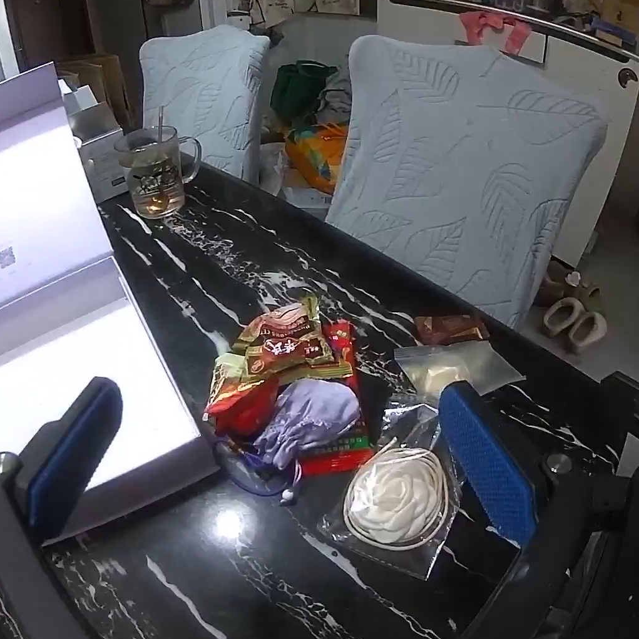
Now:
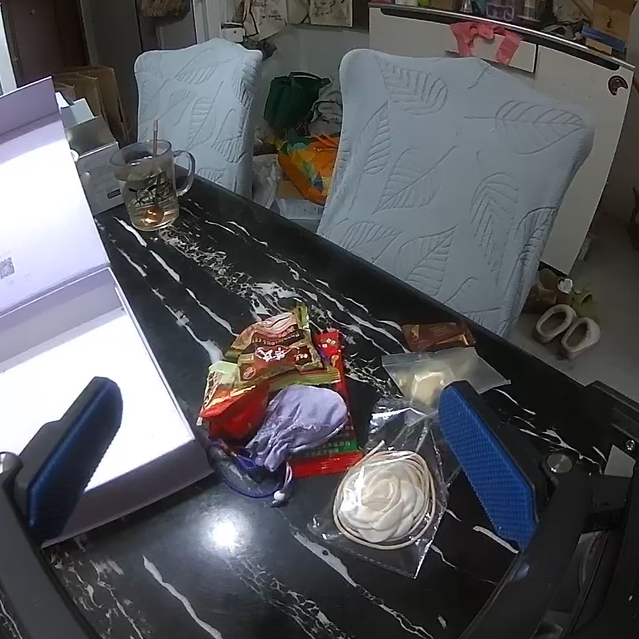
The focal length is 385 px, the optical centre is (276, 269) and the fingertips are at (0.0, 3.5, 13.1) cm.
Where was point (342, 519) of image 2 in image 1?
[353, 519]
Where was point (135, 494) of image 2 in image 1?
[137, 493]
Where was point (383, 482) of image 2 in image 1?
[395, 481]
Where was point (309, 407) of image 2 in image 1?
[320, 402]
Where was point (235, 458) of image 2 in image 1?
[242, 455]
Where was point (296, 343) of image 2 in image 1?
[307, 335]
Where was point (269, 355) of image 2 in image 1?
[278, 348]
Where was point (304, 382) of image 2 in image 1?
[314, 376]
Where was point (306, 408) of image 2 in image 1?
[317, 403]
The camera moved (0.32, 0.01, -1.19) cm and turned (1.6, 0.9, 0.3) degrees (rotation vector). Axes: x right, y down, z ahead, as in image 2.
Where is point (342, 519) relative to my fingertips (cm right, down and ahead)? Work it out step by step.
Same point in image 1: (353, 519)
Lens distortion: large, but it mostly cancels out here
With the camera's turn undone = (353, 519) rotated by (-1.6, -0.9, -0.3) degrees = (349, 533)
Shift in y = 533 - 519 = 14 px
Pixels from centre = 533 - 269 = 264 px
Depth = (focal length * move down - pixels from centre * move ahead) / shift = (385 * 0.01 - 264 * (-1.19)) / 14 = (3.85 - (-314.16)) / 14 = 318.01 / 14 = 22.7 cm
Right of the camera: about 4.7 cm
Down from the camera: about 17.7 cm
Offset = (right, down, depth) - fingertips = (4.7, 17.7, 22.7) - (0.0, 3.5, 13.1) = (4.7, 14.2, 9.6) cm
Is that point where the fingertips would close? no
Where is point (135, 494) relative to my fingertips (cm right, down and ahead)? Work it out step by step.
Same point in image 1: (137, 493)
Lens distortion: too large to triangulate
Depth by eye: about 21.9 cm
Right of the camera: about -9.7 cm
Down from the camera: about 15.5 cm
Offset = (right, down, depth) - fingertips = (-9.7, 15.5, 21.9) - (0.0, 3.5, 13.1) = (-9.7, 12.0, 8.8) cm
Is that point where the fingertips would close? no
